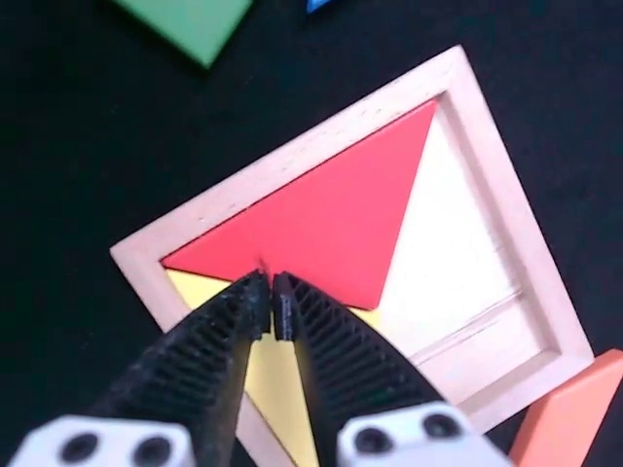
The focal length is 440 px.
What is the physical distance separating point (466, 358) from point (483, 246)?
0.043 metres

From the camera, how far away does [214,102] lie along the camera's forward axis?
0.462ft

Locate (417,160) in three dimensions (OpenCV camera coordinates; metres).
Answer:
(0.038, -0.023, 0.150)

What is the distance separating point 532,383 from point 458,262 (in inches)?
2.19

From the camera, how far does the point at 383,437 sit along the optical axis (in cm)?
7.6

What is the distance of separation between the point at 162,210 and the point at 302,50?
6.9cm

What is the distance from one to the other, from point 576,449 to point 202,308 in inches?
6.58

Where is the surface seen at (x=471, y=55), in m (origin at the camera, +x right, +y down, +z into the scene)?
(0.057, -0.059, 0.154)

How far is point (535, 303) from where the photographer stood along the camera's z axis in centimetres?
16.5

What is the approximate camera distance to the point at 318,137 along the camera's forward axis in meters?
0.142

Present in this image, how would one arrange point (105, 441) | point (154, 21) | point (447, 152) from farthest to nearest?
point (447, 152), point (154, 21), point (105, 441)

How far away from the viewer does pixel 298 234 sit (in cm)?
14.7

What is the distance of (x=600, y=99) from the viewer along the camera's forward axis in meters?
0.165

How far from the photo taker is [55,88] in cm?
13.2

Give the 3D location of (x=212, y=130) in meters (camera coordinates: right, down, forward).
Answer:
(-0.030, -0.031, 0.142)

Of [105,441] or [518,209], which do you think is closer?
[105,441]

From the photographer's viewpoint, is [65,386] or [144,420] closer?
[144,420]

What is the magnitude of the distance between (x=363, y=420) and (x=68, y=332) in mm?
108

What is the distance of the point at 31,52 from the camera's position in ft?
0.425

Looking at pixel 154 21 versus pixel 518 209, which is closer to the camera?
pixel 154 21

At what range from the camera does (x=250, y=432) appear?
0.153m

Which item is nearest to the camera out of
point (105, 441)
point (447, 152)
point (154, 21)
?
point (105, 441)

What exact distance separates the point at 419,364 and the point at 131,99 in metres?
0.134
